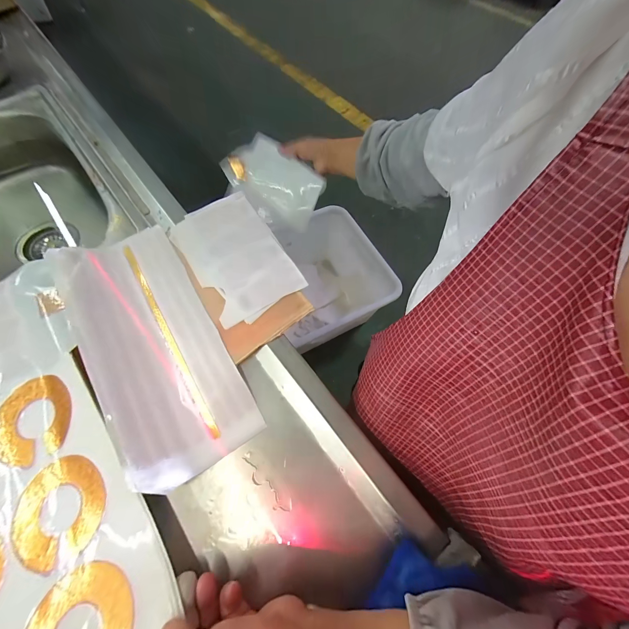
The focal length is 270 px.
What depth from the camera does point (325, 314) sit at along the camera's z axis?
1.028m

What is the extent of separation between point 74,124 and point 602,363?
76.8cm

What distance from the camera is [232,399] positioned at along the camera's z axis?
1.002 ft

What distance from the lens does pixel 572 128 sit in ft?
0.487

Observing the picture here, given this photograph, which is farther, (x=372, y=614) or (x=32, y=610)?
(x=32, y=610)

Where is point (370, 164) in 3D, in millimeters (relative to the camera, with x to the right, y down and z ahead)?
(91, -243, 429)

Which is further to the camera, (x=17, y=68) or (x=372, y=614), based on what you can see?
(x=17, y=68)

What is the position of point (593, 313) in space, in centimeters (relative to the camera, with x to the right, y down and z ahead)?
(14.0, -0.1, 13.3)

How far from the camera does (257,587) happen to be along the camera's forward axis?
0.782 feet

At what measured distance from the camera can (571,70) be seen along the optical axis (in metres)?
0.139

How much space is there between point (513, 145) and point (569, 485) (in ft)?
0.647

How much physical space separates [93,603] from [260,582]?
13.5cm

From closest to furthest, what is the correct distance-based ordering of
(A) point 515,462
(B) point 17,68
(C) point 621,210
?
(C) point 621,210, (A) point 515,462, (B) point 17,68

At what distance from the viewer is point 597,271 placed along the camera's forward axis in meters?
0.135

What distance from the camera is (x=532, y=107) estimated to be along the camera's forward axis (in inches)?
5.94

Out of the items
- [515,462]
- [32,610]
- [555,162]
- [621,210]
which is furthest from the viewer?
[32,610]

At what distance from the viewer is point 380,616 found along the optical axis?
19.3 centimetres

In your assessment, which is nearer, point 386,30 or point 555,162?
point 555,162

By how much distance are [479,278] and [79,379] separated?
40.1 centimetres

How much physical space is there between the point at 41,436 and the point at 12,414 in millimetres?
47

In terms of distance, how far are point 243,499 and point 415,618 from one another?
16.6 centimetres

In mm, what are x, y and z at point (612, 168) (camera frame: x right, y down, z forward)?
(148, -72, 132)

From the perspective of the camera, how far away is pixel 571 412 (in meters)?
0.134
